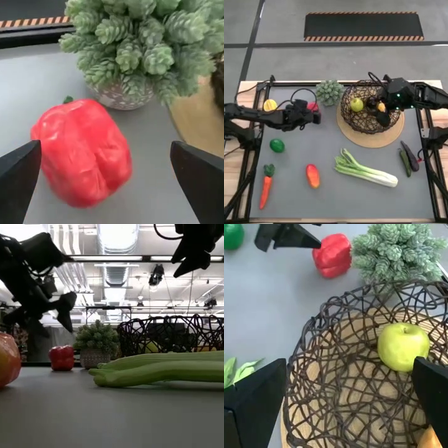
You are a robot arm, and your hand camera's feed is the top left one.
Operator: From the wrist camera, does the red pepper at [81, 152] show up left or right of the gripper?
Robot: left
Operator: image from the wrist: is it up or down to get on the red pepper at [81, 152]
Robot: down
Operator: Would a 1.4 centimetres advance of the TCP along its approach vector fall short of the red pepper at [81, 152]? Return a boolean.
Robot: true
